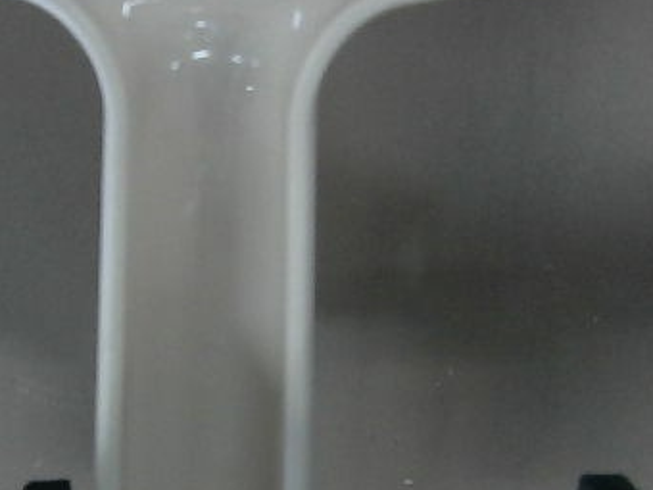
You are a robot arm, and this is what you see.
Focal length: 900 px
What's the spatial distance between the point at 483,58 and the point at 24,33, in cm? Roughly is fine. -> 10
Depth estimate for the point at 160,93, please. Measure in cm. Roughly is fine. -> 14
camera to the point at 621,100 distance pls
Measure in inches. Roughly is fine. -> 8
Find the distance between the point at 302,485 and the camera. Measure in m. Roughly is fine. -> 0.14
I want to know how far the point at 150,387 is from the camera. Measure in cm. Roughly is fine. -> 14
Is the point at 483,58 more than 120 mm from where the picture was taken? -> yes
